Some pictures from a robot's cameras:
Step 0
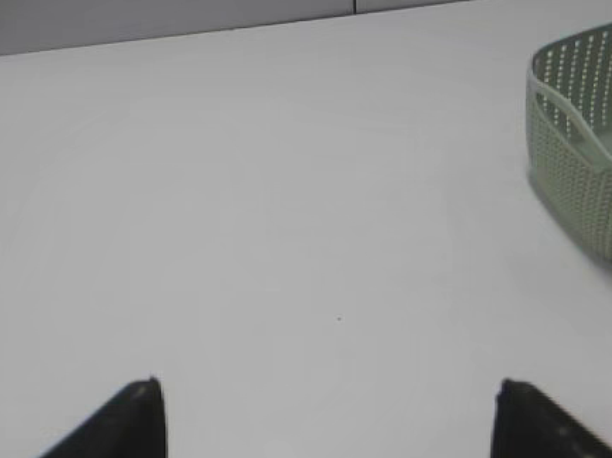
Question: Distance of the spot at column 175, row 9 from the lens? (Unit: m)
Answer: 0.667 m

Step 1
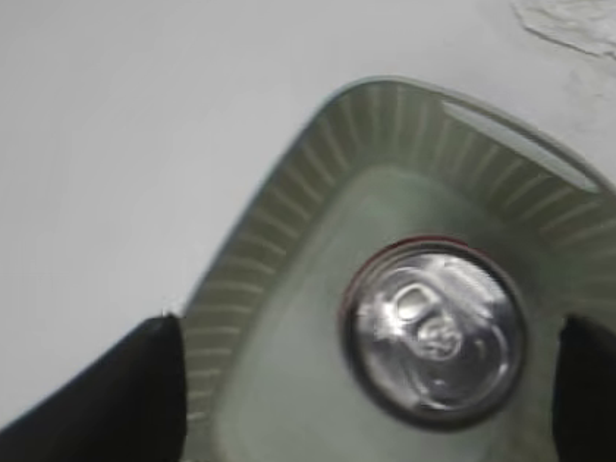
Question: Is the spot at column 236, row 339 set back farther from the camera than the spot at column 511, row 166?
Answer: yes

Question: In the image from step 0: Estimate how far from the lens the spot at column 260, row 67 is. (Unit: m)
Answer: 0.629 m

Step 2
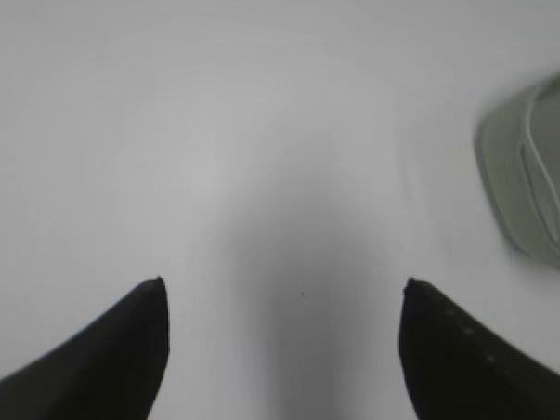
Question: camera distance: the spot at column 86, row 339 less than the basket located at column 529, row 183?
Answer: yes

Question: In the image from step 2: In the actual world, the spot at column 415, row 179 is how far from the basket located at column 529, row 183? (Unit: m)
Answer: 0.090 m

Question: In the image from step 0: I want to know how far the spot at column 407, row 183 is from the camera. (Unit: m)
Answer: 0.506 m

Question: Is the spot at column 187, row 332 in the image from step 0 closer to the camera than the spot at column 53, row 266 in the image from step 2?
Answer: no

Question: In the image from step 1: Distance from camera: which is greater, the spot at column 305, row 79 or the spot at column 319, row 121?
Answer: the spot at column 305, row 79

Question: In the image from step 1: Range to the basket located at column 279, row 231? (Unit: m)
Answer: 0.320 m

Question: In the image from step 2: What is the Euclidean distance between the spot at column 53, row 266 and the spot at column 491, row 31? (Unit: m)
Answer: 0.389 m

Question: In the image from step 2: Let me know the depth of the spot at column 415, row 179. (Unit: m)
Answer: 0.365 m

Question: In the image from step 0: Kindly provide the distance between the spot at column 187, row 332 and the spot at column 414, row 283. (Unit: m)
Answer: 0.145 m

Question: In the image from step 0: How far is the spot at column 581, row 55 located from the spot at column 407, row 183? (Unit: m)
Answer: 0.144 m

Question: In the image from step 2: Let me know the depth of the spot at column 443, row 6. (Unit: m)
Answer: 0.366 m

